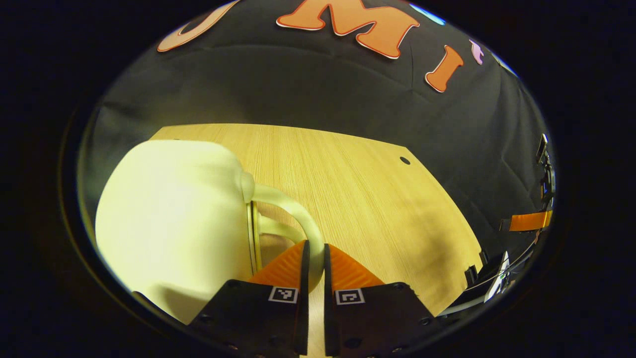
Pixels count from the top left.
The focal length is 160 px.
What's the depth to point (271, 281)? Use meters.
~0.074 m.
